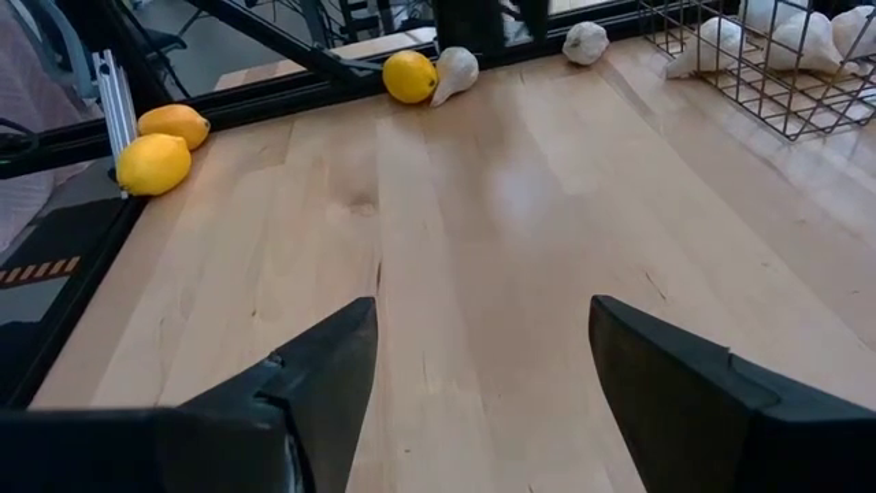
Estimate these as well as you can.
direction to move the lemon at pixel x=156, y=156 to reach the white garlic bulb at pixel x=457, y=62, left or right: right
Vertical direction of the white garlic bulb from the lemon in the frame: up
